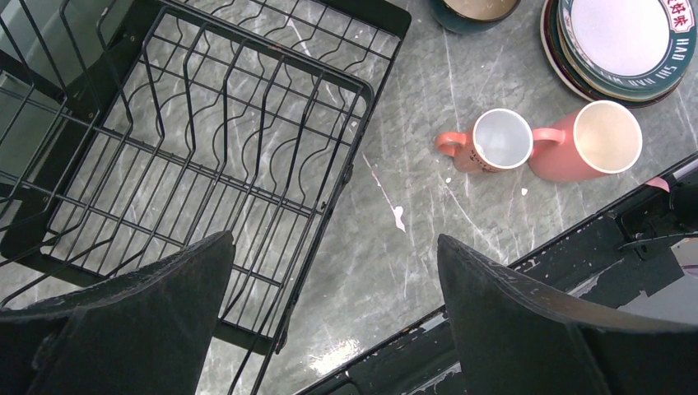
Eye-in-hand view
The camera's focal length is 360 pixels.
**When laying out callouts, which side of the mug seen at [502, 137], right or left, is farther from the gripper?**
right

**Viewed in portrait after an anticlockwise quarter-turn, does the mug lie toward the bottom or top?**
top

